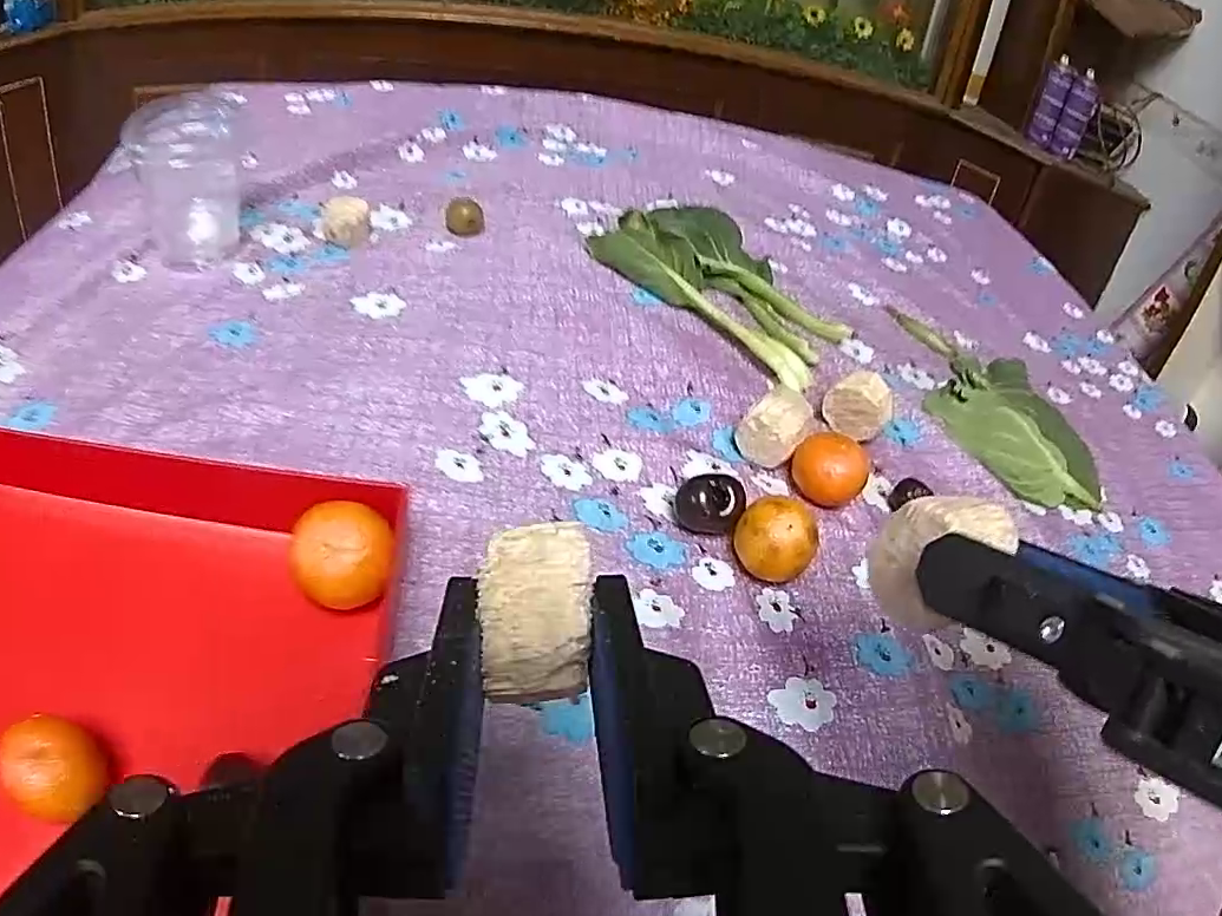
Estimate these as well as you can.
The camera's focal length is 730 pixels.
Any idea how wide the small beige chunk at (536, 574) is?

1.8 cm

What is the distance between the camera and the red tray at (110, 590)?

22.1 cm

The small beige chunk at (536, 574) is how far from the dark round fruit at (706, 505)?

16.9 cm

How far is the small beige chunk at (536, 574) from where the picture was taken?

11.6 cm

